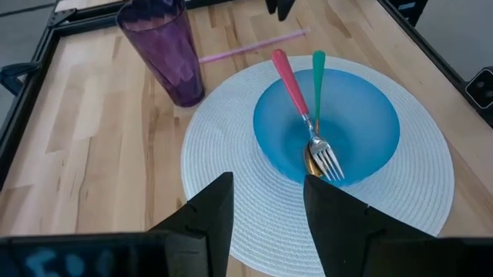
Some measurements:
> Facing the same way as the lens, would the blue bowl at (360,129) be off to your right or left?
Right.
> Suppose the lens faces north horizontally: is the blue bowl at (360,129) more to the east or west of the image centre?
East.
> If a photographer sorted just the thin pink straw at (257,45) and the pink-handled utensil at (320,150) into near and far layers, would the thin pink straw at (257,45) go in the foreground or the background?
The background.
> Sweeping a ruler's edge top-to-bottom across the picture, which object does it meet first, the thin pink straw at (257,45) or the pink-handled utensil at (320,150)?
The thin pink straw.
